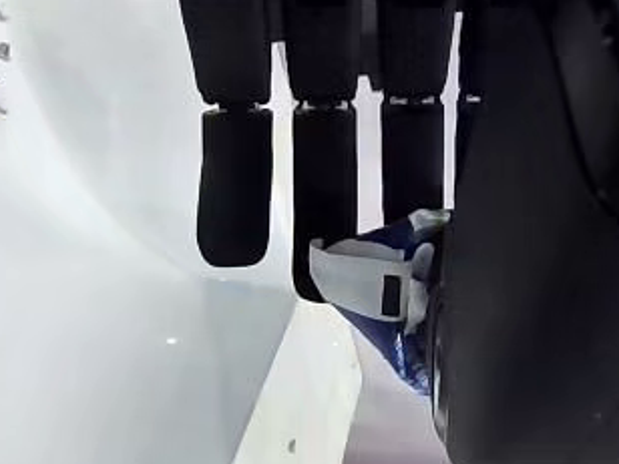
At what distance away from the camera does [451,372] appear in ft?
0.275

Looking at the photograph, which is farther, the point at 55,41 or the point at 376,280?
the point at 55,41

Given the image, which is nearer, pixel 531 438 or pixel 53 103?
pixel 531 438

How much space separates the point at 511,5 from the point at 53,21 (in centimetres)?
38.7

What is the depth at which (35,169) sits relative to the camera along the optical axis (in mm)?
397

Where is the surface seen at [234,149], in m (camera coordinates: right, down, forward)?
(-0.018, -0.020, 0.153)

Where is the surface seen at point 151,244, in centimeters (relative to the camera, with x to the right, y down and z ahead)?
(-10.5, 0.7, 44.4)

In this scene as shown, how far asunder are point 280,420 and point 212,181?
0.933 feet

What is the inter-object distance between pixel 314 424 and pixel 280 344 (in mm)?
69

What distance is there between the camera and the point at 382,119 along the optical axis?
138mm

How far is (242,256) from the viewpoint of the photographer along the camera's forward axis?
163mm

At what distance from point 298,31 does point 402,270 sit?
59 millimetres

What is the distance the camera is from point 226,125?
151 mm

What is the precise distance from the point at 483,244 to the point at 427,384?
0.216 feet

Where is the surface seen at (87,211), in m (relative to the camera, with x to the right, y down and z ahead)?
(-0.138, -0.015, 0.421)

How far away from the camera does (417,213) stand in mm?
127

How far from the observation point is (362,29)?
136mm

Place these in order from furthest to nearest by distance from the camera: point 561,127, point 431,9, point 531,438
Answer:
point 431,9 > point 531,438 > point 561,127

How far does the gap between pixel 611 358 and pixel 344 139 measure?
101 mm

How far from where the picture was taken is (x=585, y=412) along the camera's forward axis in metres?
0.067

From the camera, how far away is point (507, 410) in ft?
0.246

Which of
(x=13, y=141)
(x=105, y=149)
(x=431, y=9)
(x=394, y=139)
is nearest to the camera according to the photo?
(x=431, y=9)

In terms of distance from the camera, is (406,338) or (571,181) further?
(406,338)
